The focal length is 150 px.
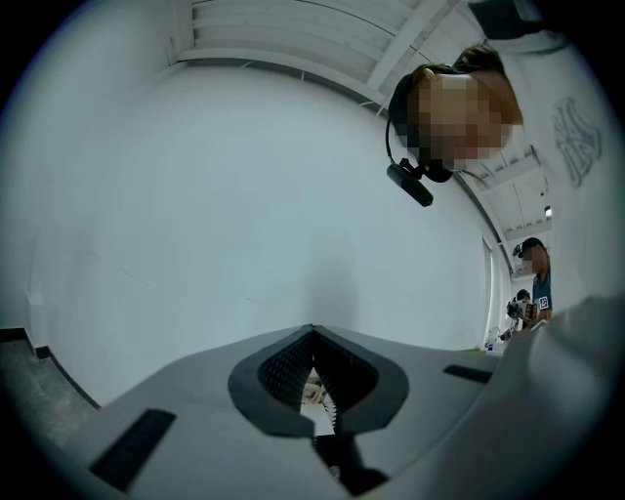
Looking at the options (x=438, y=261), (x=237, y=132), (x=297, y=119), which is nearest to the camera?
(x=237, y=132)

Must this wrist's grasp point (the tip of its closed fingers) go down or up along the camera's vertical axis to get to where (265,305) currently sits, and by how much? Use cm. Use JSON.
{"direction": "down", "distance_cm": 12.3}

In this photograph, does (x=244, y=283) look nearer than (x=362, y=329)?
Yes

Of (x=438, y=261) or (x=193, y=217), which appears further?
(x=438, y=261)

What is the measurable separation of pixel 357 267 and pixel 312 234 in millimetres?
228

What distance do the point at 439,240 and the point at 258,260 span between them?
1094 mm

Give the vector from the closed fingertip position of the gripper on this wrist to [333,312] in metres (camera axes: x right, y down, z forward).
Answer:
(0.071, 0.175, 0.412)

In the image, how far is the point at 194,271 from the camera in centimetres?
40.6

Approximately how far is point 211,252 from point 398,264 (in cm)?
78.7

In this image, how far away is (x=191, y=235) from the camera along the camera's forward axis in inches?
16.48

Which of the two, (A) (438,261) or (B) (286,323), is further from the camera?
(A) (438,261)

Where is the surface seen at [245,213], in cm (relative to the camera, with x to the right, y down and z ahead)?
(-23.6, -13.6, 48.7)

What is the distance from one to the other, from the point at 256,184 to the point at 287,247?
275mm

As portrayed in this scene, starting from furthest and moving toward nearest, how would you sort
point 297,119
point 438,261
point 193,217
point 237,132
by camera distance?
point 438,261
point 297,119
point 237,132
point 193,217

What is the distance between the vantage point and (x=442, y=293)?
0.744m

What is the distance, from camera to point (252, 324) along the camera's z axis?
435 millimetres

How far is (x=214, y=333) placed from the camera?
1.285 feet

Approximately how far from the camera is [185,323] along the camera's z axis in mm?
366

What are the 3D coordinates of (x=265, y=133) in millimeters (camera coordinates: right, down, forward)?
(-220, -555, 562)

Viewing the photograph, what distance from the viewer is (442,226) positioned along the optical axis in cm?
85.2

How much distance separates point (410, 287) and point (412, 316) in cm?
15.5

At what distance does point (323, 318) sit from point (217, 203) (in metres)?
0.567

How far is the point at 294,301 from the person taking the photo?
19.23 inches

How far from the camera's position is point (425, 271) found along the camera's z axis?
0.710 metres

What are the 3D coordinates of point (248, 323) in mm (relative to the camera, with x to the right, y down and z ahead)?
(-208, 236, 431)

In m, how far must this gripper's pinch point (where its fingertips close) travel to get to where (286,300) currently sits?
0.399

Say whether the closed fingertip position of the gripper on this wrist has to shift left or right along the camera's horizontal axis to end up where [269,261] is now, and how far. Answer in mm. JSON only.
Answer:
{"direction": "left", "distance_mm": 154}
